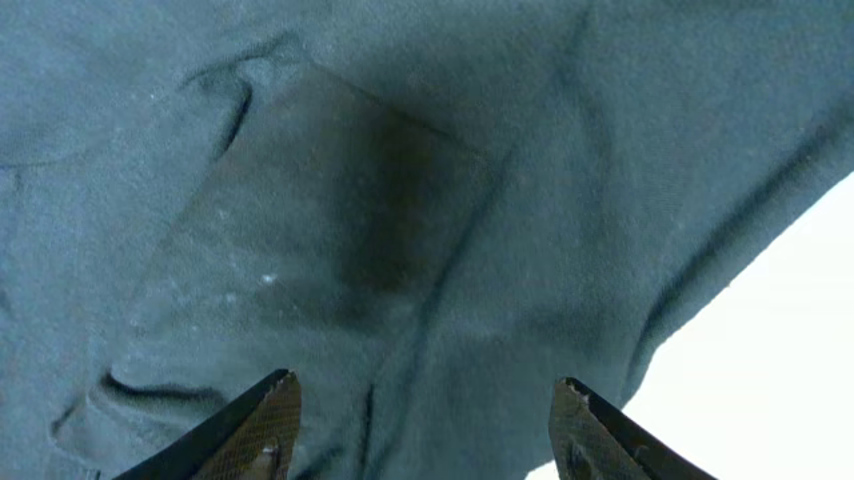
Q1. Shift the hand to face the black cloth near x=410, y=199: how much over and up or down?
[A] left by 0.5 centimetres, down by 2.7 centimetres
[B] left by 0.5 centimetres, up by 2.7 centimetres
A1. B

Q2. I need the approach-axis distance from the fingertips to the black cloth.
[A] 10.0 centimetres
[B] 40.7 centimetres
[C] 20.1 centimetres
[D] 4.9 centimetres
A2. D

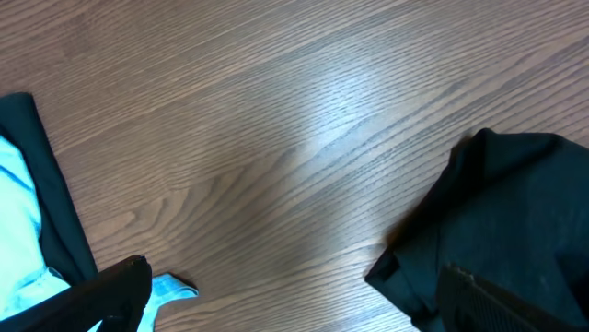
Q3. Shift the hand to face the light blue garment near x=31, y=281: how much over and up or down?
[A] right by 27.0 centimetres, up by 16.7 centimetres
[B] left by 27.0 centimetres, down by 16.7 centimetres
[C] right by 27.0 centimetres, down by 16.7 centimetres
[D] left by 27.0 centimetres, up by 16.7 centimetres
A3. B

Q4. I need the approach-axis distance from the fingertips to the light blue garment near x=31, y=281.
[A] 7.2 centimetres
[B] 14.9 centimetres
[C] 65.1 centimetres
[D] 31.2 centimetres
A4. B

